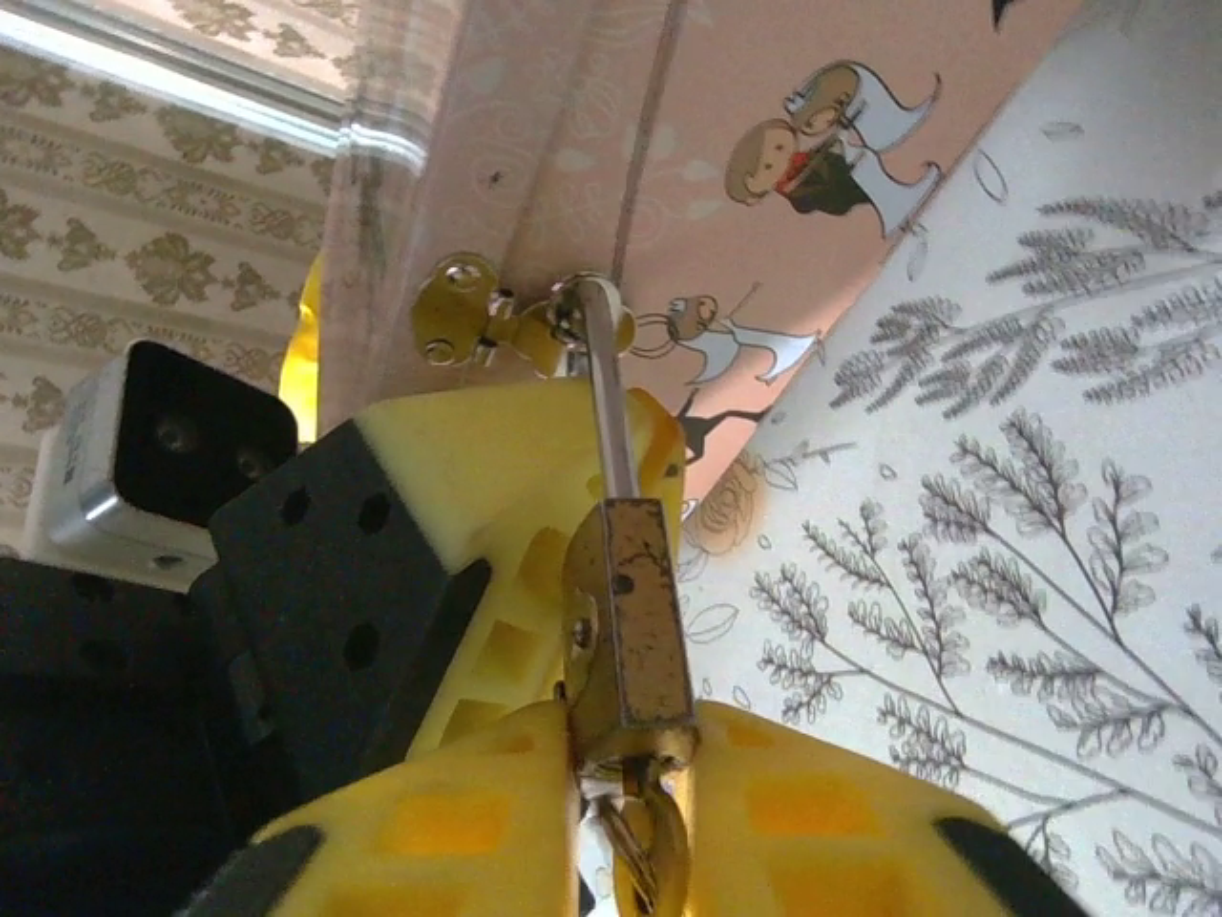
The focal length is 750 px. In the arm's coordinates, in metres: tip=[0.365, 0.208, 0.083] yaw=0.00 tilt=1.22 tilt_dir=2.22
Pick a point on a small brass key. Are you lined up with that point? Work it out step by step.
Small brass key: pixel (655, 841)
Where the gripper would land if lowered vertically: (969, 744)
Offset right in the image ≈ 0.009 m (as if seen from straight overhead; perspective puts the point's pixel left of the landing spot)
Offset up in the image ≈ -0.011 m
Image right, in the arm's axes = (cos(yaw), sin(yaw)) = (cos(0.00), sin(0.00)) = (1.000, 0.000)
Image up, in the arm's axes = (-sin(yaw), cos(yaw)) = (0.000, 1.000)
Move = offset right · image right + offset up · image up = 0.009 · (1.000, 0.000) + (-0.011) · (0.000, 1.000) = (0.009, -0.011) m
Target = tip + move = (0.365, 0.208) + (0.009, -0.011) = (0.374, 0.197) m
Length of the move = √(0.009² + (-0.011)²) = 0.014 m
Lined up (within 0.02 m)? 0.014 < 0.02, so yes
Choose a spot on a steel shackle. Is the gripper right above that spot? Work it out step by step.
Steel shackle: pixel (606, 383)
Where the gripper would land if lowered vertically: (969, 744)
Offset right in the image ≈ 0.005 m (as if seen from straight overhead; perspective puts the point's pixel left of the landing spot)
Offset up in the image ≈ 0.047 m
Image right, in the arm's axes = (cos(yaw), sin(yaw)) = (cos(0.00), sin(0.00)) = (1.000, 0.000)
Image up, in the arm's axes = (-sin(yaw), cos(yaw)) = (0.000, 1.000)
Move = offset right · image right + offset up · image up = 0.005 · (1.000, 0.000) + 0.047 · (0.000, 1.000) = (0.005, 0.047) m
Target = tip + move = (0.365, 0.208) + (0.005, 0.047) = (0.370, 0.255) m
Length of the move = √(0.005² + 0.047²) = 0.047 m
Lined up (within 0.02 m)? 0.047 ≥ 0.02, so no
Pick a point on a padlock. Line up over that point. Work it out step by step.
Padlock: pixel (634, 612)
Where the gripper would land if lowered vertically: (969, 744)
Offset right in the image ≈ 0.017 m (as if seen from straight overhead; perspective puts the point's pixel left of the landing spot)
Offset up in the image ≈ 0.012 m
Image right, in the arm's axes = (cos(yaw), sin(yaw)) = (cos(0.00), sin(0.00)) = (1.000, 0.000)
Image up, in the arm's axes = (-sin(yaw), cos(yaw)) = (0.000, 1.000)
Move = offset right · image right + offset up · image up = 0.017 · (1.000, 0.000) + 0.012 · (0.000, 1.000) = (0.017, 0.012) m
Target = tip + move = (0.365, 0.208) + (0.017, 0.012) = (0.382, 0.220) m
Length of the move = √(0.017² + 0.012²) = 0.021 m
Lined up before moving (within 0.02 m)? 0.021 ≥ 0.02, so no
